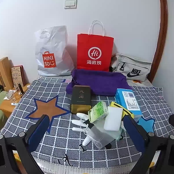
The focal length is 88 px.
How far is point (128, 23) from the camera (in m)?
0.47
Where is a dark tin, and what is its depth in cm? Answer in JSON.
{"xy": [81, 99], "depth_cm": 33.3}
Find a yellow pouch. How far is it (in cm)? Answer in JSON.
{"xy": [122, 108], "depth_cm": 27.6}
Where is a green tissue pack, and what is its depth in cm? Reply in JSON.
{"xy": [98, 112], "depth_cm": 28.0}
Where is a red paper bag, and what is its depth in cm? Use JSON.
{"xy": [95, 52], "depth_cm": 52.3}
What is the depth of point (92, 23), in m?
0.49
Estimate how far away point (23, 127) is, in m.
0.26
